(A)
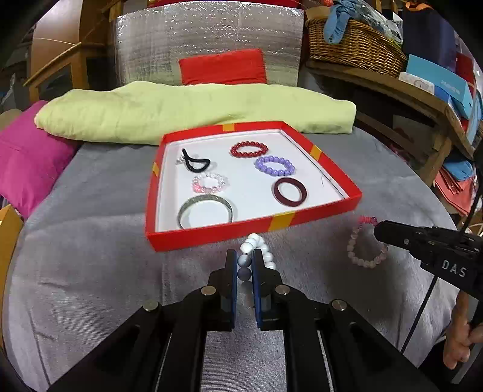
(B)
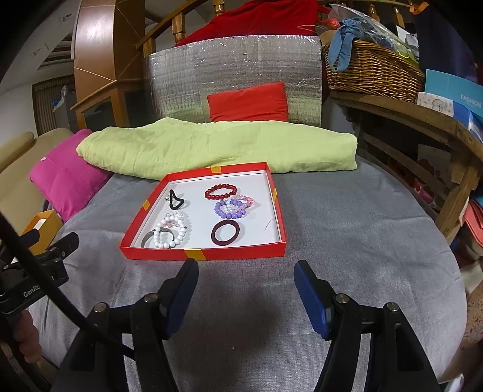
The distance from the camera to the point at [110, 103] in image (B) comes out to 67 centimetres.
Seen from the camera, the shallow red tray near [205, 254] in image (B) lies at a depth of 25 centimetres.
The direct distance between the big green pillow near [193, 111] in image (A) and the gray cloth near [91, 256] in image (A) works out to 34 centimetres.
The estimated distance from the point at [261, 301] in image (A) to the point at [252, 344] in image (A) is 8 centimetres.
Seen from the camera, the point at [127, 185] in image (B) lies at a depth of 48 centimetres.
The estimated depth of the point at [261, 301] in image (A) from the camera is 7 centimetres.
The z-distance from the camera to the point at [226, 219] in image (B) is 32 centimetres.
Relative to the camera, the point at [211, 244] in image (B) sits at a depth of 28 centimetres.
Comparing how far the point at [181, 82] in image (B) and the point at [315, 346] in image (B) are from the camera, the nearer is the point at [315, 346] in image (B).
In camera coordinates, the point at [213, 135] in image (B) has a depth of 50 centimetres.
